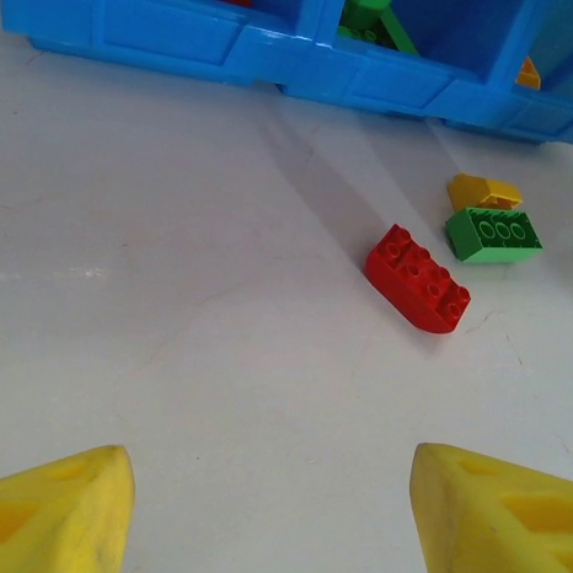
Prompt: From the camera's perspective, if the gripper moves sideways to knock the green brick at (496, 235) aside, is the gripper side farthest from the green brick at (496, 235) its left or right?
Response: left

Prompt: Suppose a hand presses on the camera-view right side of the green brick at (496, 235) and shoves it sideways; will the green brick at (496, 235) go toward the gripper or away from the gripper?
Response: toward the gripper

